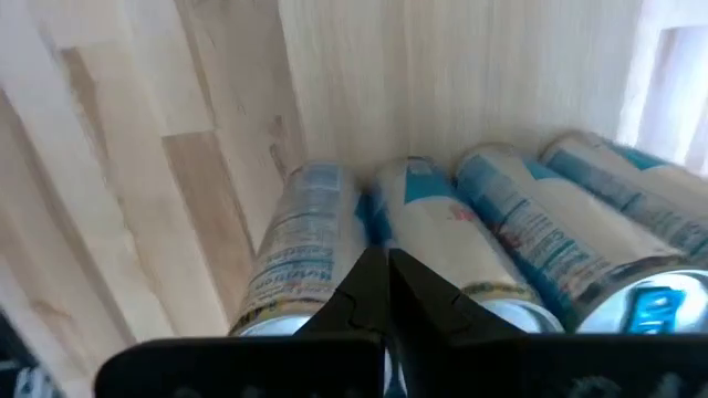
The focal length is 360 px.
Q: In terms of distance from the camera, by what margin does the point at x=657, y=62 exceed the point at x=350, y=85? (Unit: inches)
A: 1.9
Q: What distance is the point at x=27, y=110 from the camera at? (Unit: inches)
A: 9.4
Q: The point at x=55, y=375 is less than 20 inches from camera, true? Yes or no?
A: Yes
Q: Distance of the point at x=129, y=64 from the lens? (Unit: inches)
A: 9.1
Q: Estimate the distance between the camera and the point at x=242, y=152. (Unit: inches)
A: 10.3
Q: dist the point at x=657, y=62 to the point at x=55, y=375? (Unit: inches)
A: 22.8
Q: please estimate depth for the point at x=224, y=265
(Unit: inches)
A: 11.8
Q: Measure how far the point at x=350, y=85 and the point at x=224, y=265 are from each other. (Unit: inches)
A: 7.5
